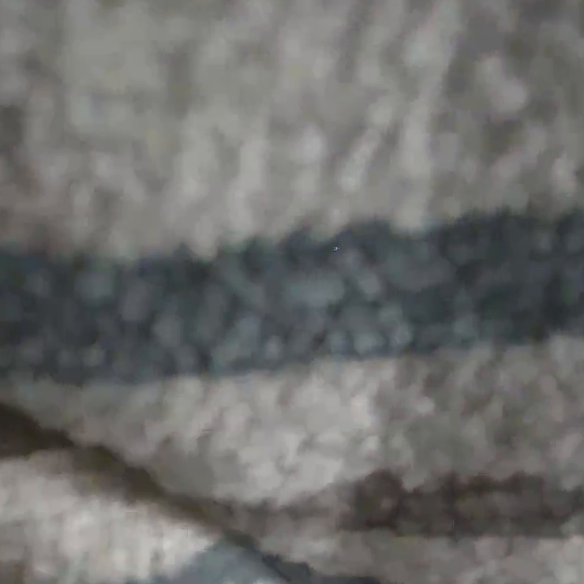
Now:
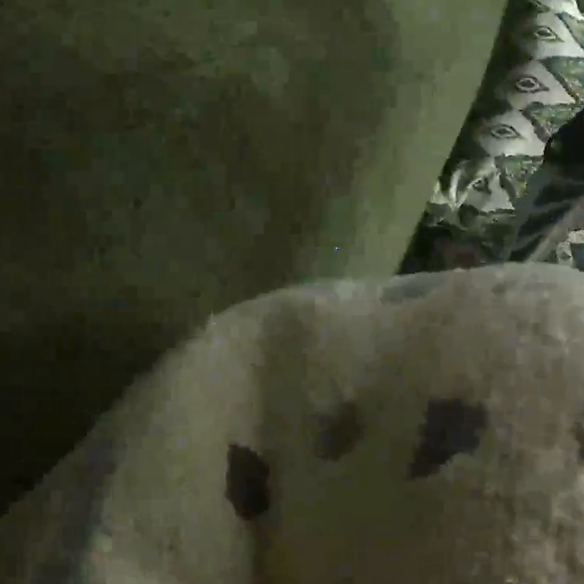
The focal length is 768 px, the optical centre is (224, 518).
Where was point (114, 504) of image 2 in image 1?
moved
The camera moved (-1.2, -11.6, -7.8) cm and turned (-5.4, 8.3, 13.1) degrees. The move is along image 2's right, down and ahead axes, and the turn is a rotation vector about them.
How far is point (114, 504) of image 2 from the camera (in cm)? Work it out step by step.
Same point in image 1: it moved, so can't triangulate
Depth ≈ 11.7 cm
